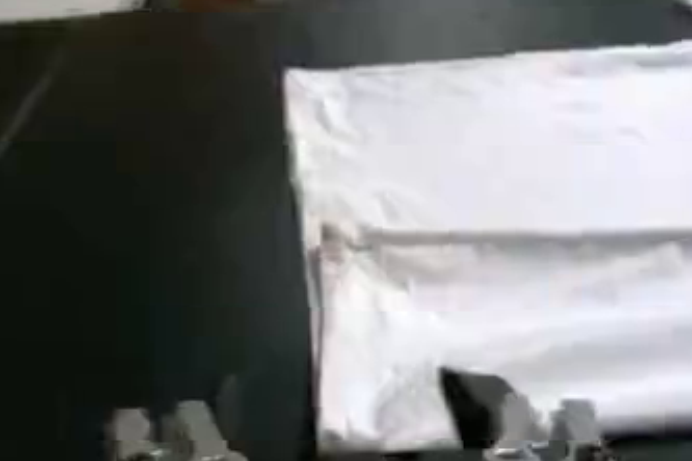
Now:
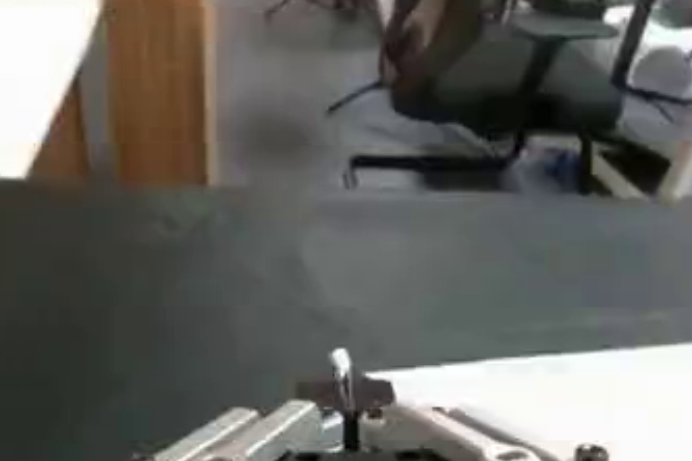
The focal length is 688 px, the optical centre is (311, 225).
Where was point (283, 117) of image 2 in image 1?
hidden
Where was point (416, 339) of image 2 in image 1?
[377, 52]
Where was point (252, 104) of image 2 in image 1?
hidden
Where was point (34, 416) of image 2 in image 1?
[149, 94]
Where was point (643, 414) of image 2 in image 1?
[515, 68]
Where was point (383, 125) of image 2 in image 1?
hidden
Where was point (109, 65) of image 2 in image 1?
out of view
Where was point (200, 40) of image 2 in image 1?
out of view
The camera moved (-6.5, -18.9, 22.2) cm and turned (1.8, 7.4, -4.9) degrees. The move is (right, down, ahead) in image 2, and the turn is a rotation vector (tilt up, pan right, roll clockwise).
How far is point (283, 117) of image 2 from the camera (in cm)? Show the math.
Match in image 1: hidden, so can't triangulate
Depth by eye ≈ 252.8 cm
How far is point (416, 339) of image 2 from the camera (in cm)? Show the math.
Match in image 1: (377, 52)
Lens distortion: small
With the camera's turn undone = (377, 52) rotated by (-1.8, -7.4, 4.9) degrees = (301, 78)
Disparity in y = 78 - 339 = -261 px
Pixels from centre = 78 - 225 = -147 px
Depth = (focal length × move down - pixels from centre × move ahead) / disparity = (688 × (-18.9) - (-147) × 22.2) / (-261) = (-13003.2 - (-3263.4)) / (-261) = -9739.8 / (-261) = 37.3 cm
